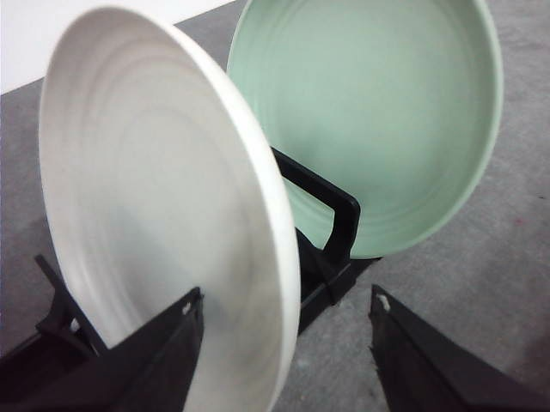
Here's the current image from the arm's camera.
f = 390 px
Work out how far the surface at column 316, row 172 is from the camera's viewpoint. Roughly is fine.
Approximately 30cm
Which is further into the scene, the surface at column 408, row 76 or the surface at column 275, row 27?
The surface at column 275, row 27
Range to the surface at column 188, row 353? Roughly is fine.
Approximately 11cm
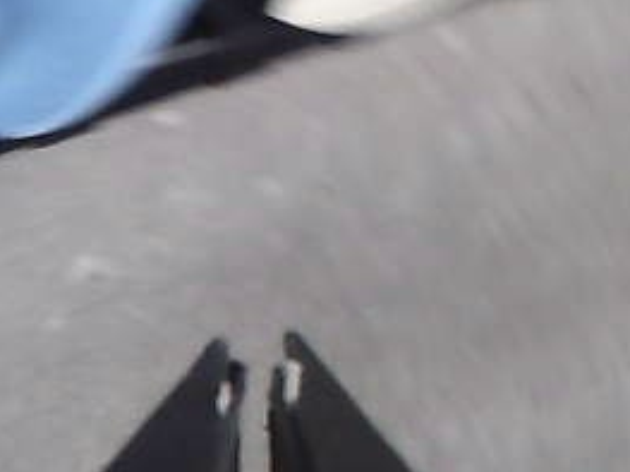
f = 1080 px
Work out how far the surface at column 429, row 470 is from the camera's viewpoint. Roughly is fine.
Approximately 35cm
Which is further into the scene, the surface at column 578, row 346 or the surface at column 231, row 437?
The surface at column 578, row 346
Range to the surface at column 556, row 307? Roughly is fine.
Approximately 40cm
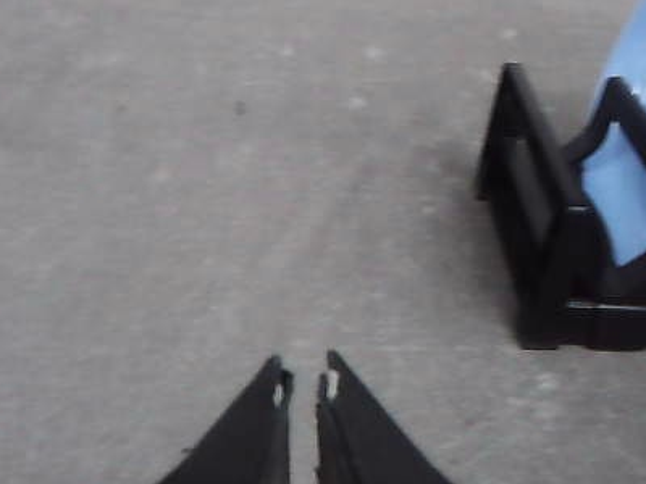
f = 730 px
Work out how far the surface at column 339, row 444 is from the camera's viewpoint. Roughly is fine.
Approximately 9cm
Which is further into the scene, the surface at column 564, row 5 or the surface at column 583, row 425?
The surface at column 564, row 5
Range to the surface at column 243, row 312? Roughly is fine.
Approximately 34cm
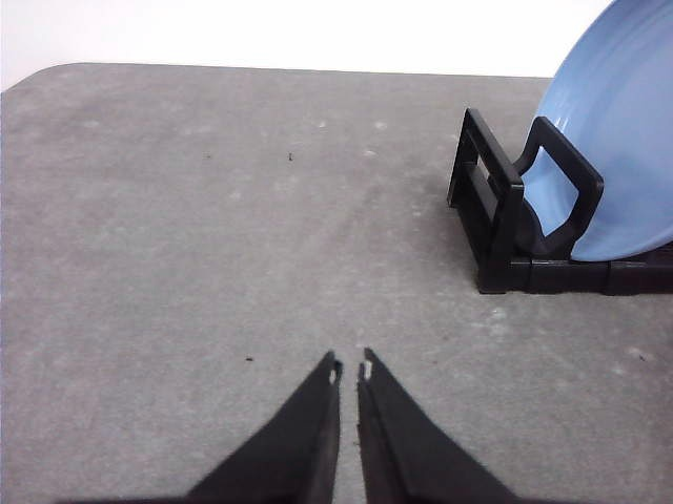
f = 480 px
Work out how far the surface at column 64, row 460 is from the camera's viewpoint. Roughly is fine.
Approximately 21cm
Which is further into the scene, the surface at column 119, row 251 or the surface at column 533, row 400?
The surface at column 119, row 251
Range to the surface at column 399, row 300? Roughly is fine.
Approximately 30cm
